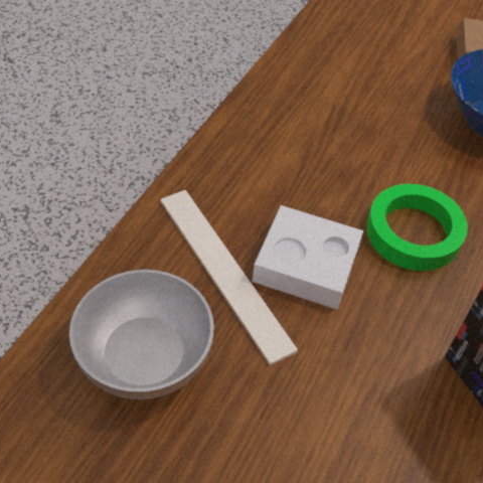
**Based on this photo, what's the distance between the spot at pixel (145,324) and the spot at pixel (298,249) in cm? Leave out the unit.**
18.1

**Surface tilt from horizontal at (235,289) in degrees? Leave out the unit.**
0

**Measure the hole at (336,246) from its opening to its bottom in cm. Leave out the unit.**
0.7

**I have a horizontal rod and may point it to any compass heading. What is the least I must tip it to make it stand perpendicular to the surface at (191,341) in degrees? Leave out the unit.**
53

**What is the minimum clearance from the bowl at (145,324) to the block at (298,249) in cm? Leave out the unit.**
7.6

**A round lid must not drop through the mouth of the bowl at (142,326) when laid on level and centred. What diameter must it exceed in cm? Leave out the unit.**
12.7

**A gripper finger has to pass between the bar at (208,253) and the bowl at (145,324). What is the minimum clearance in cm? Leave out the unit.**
4.6

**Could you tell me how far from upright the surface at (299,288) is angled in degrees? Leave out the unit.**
0

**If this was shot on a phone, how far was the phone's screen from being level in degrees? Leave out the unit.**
39

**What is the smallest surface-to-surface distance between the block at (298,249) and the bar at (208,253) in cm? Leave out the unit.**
0.5

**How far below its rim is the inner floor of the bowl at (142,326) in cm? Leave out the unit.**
4.2

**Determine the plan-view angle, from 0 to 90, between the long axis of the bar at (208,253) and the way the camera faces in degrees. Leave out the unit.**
34

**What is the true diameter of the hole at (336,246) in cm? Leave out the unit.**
2.8

